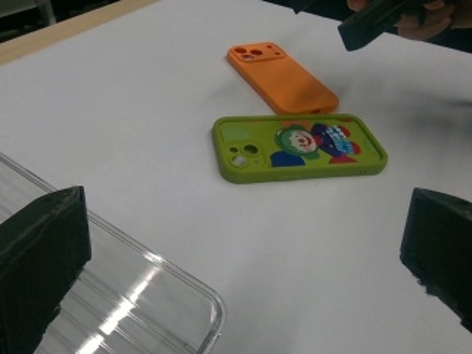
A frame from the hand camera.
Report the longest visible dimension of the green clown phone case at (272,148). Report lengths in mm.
about 153 mm

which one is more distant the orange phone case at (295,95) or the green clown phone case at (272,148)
the orange phone case

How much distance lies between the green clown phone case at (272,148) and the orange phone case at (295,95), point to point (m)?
about 0.099 m

